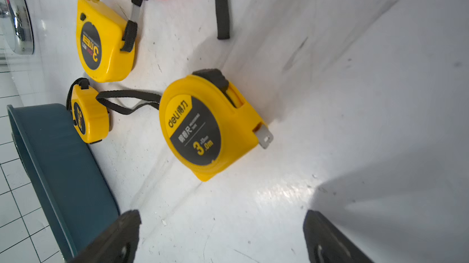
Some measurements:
Teleop check — nudging the hand 8 centimetres forward, would it still be short of the dark teal storage box located at (73, 191)?
Yes
To grab the dark teal storage box located at (73, 191), do I steer left or right?
Left
